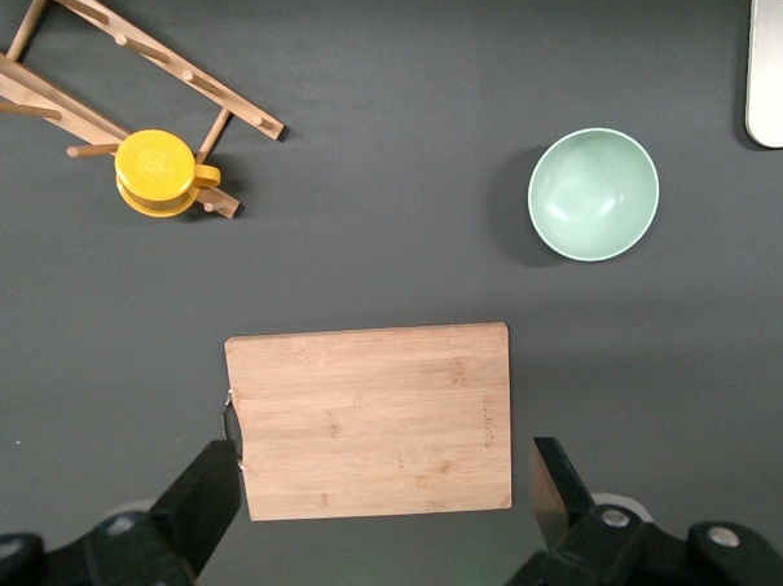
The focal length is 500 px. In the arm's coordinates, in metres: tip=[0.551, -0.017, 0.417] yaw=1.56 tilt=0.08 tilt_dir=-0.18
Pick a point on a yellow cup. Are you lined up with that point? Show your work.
Yellow cup: at (159, 177)
Where the gripper would land: (413, 275)
Gap right in the image ≈ -0.229 m
Gap up in the image ≈ 0.112 m
Image right, in the arm's axes = (cos(yaw), sin(yaw)) = (cos(1.56), sin(1.56)) = (0.011, 1.000)
Image up, in the arm's axes = (-sin(yaw), cos(yaw)) = (-1.000, 0.011)
Move = gap right · image right + gap up · image up = -0.229 · (0.011, 1.000) + 0.112 · (-1.000, 0.011) = (-0.115, -0.228) m
Target = tip + move = (0.551, -0.017) + (-0.115, -0.228) = (0.436, -0.245) m
Distance to move = √((-0.115)² + (-0.228)²) = 0.255 m
Lined up (within 0.02 m)? 0.255 ≥ 0.02, so no
